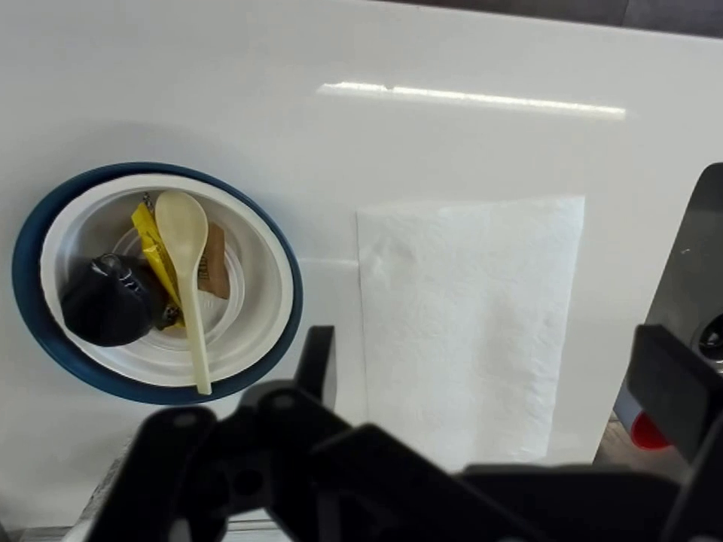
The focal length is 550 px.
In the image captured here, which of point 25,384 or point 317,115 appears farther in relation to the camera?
point 25,384

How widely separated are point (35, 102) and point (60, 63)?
0.101ft

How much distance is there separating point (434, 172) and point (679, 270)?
0.494m

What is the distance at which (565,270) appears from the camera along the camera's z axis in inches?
18.03

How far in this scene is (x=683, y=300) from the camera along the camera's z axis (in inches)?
29.49

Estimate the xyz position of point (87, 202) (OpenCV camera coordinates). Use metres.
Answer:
(-0.162, -0.041, 0.333)

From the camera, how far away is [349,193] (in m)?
0.409

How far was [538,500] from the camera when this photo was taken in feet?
0.288

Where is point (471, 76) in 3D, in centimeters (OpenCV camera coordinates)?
(7.6, -13.5, 38.0)

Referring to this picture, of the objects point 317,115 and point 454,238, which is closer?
point 317,115

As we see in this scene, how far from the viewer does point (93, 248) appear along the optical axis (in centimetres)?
37.2

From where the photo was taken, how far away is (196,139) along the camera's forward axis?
0.382 m

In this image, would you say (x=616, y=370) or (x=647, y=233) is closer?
(x=647, y=233)

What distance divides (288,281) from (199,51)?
15.8cm

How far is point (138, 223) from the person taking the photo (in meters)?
0.344

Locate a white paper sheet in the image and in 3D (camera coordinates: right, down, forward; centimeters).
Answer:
(468, 300), at (9.0, 2.5, 46.0)

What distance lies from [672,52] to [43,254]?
442mm

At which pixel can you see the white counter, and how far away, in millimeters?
(236,90), 371 millimeters

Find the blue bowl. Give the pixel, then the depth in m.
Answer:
(29, 278), 0.351 m

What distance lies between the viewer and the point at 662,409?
13.9cm
